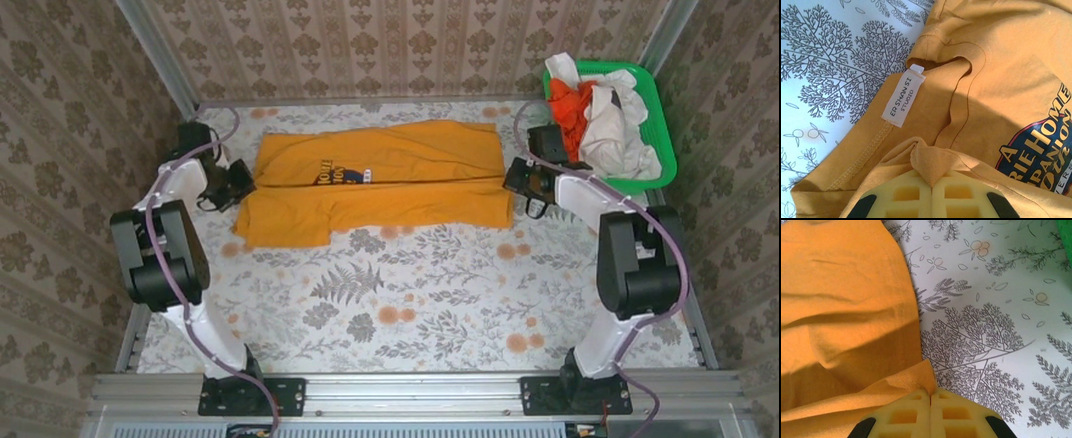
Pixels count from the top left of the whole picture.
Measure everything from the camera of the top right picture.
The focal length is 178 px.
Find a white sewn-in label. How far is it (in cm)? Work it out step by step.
Pixel: (902, 95)
Endpoints: (890, 122), (915, 71)
Span in pixels = √((915 − 890)² + (122 − 71)²) = 57 px
True span ≈ 4.1 cm
Depth = focal length × true span ÷ span in pixels = 178 × 4.1 ÷ 57 = 12.8 cm
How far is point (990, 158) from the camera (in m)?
0.190
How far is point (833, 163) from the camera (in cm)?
13.1
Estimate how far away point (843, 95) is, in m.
0.129
